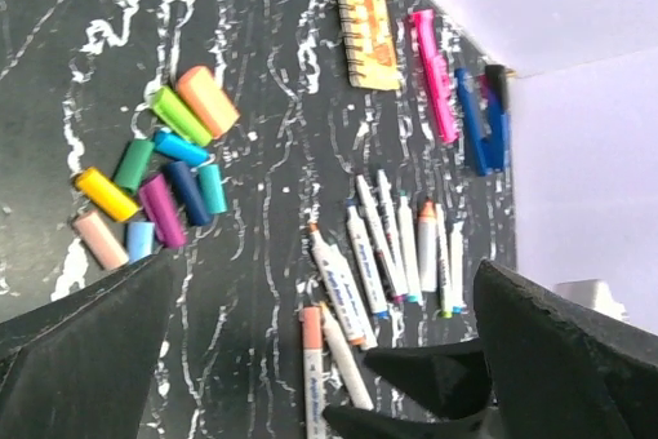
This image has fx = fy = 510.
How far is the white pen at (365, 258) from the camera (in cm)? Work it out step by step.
True span: about 10.6 cm
Opposite edges: (349, 202), (382, 316)
Span in pixels = sqrt((382 - 349)^2 + (316 - 202)^2) = 119 px
Distance = focal length * true span / span in pixels = 510 * 10.6 / 119 = 45.4 cm
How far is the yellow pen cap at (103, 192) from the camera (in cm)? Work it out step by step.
True span: about 3.2 cm
Opposite edges: (81, 173), (131, 216)
Span in pixels = sqrt((131 - 81)^2 + (216 - 173)^2) = 66 px
Distance = focal length * true span / span in pixels = 510 * 3.2 / 66 = 24.7 cm
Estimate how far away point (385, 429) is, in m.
0.290
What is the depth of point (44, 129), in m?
0.241
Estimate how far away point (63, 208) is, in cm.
24.5
